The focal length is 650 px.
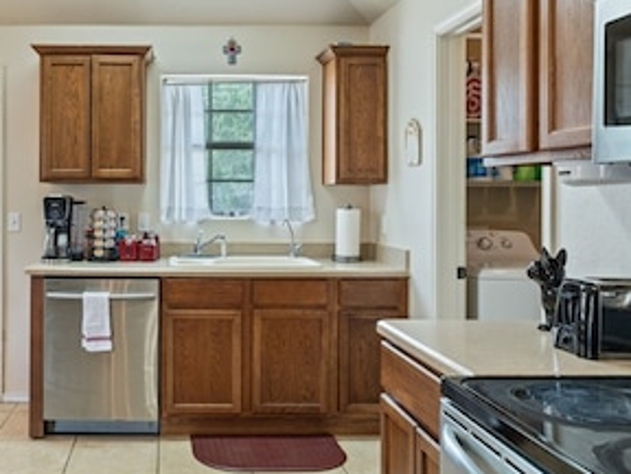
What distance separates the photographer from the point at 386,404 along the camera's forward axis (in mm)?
2040

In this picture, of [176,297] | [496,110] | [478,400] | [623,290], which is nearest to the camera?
[478,400]

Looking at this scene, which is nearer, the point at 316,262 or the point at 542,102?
the point at 542,102

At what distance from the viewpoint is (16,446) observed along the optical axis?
311 cm

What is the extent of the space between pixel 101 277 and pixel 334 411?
1438 mm

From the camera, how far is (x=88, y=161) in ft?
11.8

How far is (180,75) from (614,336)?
2996 mm

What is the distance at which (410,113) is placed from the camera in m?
3.63

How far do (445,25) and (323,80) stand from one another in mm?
1123

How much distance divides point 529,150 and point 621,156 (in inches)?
18.1

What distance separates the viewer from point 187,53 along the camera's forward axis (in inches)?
159

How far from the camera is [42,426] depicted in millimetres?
3246

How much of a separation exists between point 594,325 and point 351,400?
2030 mm

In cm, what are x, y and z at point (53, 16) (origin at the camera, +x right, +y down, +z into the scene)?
(-163, -138, 379)

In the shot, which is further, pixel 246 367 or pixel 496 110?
pixel 246 367

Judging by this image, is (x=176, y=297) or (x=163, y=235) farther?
(x=163, y=235)

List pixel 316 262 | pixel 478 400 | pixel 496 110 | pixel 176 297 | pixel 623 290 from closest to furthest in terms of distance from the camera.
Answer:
pixel 478 400
pixel 623 290
pixel 496 110
pixel 176 297
pixel 316 262

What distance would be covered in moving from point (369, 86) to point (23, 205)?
7.31ft

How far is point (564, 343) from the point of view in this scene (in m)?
1.85

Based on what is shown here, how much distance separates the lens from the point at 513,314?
137 inches

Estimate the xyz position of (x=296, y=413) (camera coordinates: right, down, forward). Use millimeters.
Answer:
(-126, 948, 3560)

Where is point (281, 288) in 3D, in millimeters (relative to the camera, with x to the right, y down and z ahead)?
(-205, 275, 3516)

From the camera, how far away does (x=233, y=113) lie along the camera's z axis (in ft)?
13.4
